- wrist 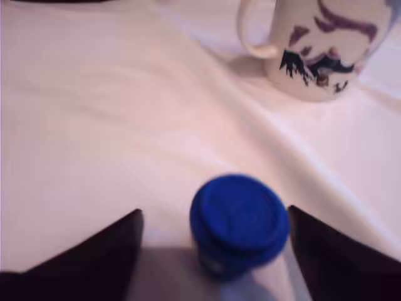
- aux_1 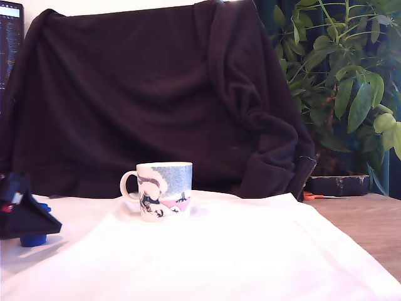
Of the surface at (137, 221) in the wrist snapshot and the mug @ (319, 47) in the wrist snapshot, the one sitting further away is the mug @ (319, 47) in the wrist snapshot.
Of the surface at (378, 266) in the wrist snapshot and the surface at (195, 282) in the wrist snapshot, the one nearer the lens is the surface at (378, 266) in the wrist snapshot.
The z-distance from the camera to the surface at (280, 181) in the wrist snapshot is 17 centimeters.
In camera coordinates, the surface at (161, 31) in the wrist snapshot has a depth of 28 centimeters.
